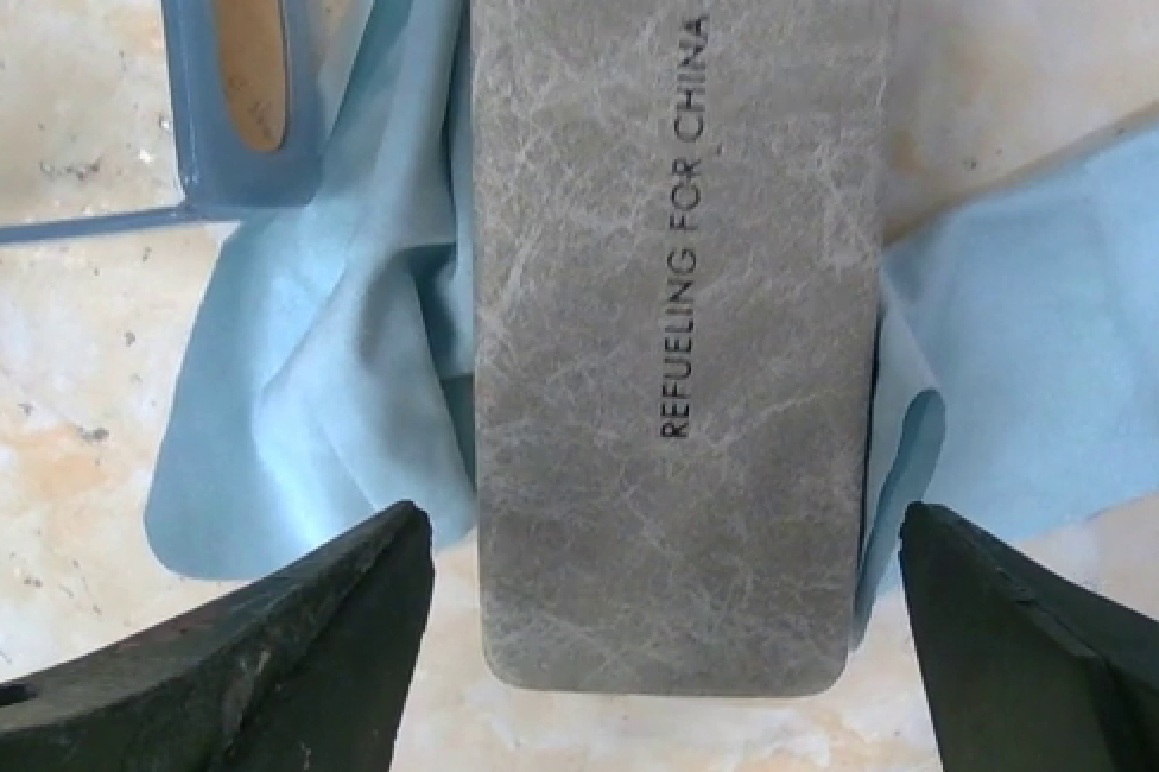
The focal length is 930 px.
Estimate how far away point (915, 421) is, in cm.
14.8
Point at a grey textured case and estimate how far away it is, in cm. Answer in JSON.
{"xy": [682, 8], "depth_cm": 14.0}
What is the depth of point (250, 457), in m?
0.18
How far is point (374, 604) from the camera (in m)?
0.12
